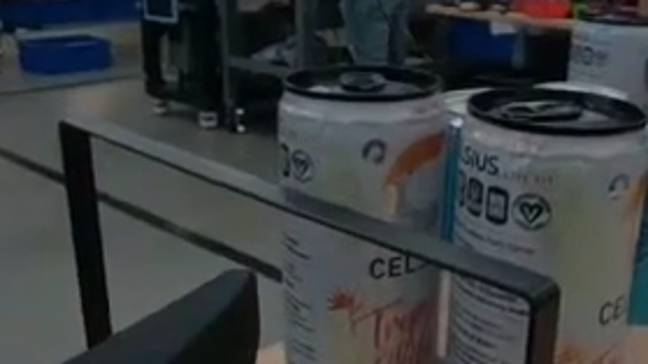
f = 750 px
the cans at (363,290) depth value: 24.3 cm
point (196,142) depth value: 366.2 cm
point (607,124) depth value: 20.2 cm
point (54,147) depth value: 360.8 cm
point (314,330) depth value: 25.5 cm
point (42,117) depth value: 409.7 cm
